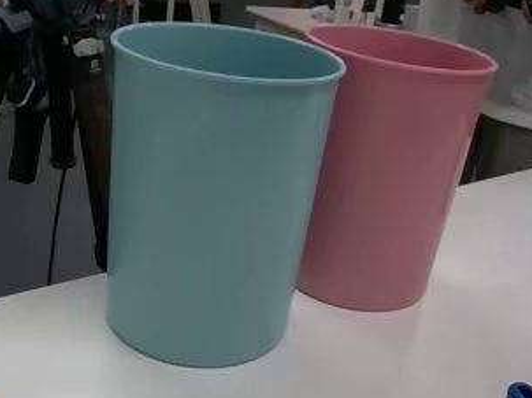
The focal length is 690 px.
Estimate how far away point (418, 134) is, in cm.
50.2
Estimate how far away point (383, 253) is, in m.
0.556
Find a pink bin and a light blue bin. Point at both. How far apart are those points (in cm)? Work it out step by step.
Pink bin: at (399, 135), depth ≈ 50.3 cm
Light blue bin: at (215, 163), depth ≈ 40.2 cm
Offset across the image ≈ 13.1 cm
Depth offset = 50.3 - 40.2 = 10.1 cm
Distance = √(offset across the image² + depth offset²) = √(13.1² + 10.1²) = 16.5 cm
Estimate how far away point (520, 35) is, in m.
1.101
